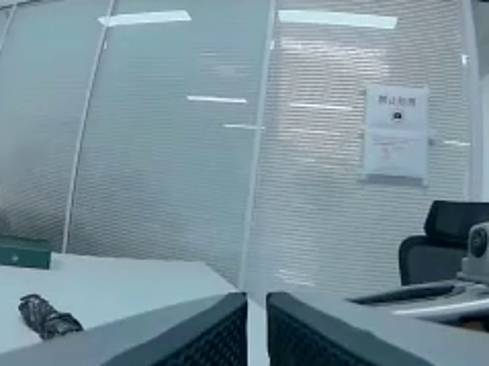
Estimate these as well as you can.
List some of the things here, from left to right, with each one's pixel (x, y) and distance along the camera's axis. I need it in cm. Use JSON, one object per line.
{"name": "white paper sign", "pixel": [387, 107], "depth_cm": 144.1}
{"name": "white paper sign", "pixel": [399, 154], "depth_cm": 139.6}

